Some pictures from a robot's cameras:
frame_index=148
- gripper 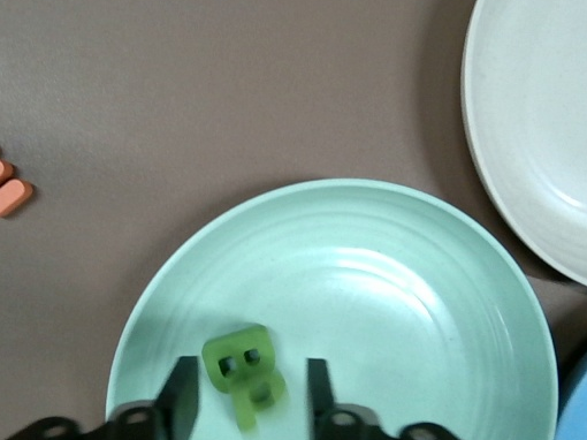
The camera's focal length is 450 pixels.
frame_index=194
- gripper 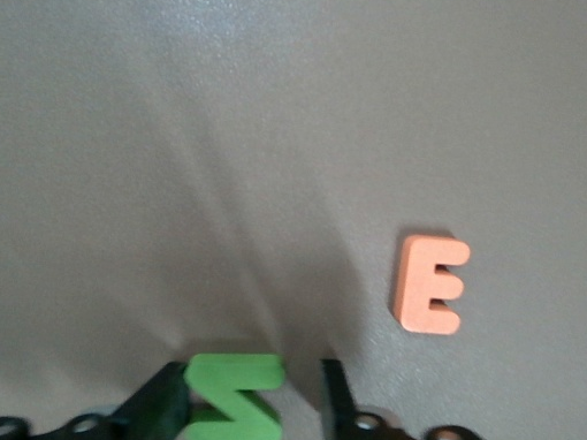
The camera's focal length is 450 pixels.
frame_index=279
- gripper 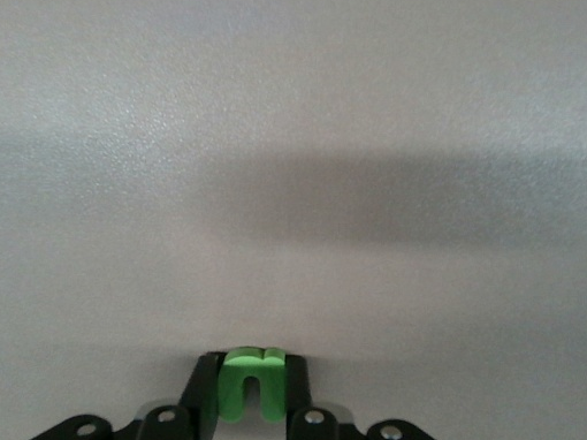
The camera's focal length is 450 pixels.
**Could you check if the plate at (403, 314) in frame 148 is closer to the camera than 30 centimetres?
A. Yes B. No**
A.

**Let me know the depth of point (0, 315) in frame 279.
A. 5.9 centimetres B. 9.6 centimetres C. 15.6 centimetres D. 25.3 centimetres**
C.

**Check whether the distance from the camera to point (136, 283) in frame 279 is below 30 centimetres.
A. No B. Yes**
B.

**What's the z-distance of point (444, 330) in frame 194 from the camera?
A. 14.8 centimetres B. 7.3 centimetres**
A.

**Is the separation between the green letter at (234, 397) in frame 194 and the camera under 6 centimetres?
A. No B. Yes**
A.

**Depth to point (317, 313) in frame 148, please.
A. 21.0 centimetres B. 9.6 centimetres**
A.

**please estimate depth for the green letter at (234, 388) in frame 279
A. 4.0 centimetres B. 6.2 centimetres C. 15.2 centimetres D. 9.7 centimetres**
C.

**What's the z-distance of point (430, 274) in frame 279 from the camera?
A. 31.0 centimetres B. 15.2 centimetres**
B.

